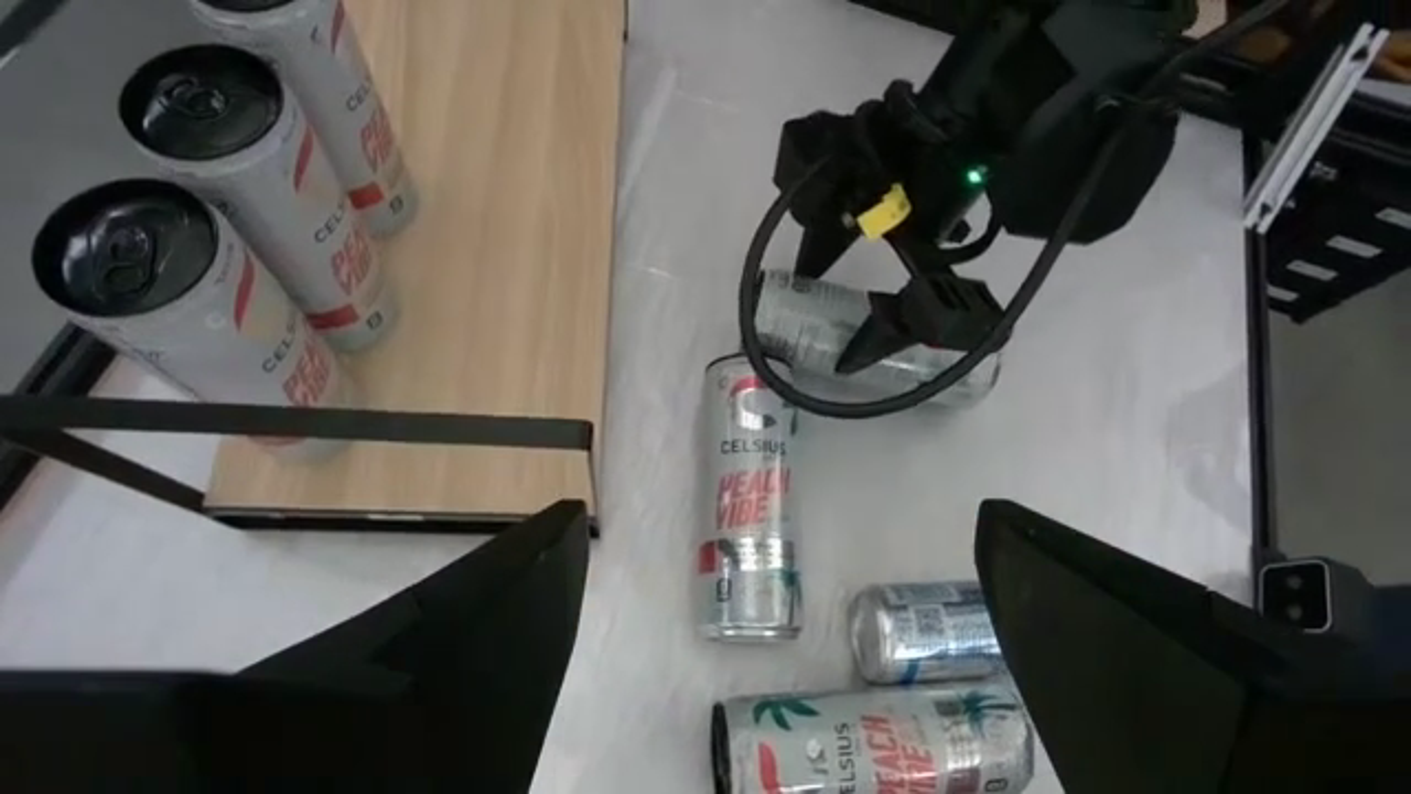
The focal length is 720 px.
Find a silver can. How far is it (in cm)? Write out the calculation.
Location: (918, 625)
Opposite edges: (920, 585), (930, 680)
Apparent size = √((930 − 920)² + (680 − 585)²) = 96 px
True size ≈ 4.8 cm
Depth = focal length × true size / apparent size = 720 × 4.8 / 96 = 36.0 cm
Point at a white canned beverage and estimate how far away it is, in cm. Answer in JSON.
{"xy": [212, 117], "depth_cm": 26.0}
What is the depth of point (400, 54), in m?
0.478
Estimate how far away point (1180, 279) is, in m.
0.555
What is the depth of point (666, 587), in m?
0.415
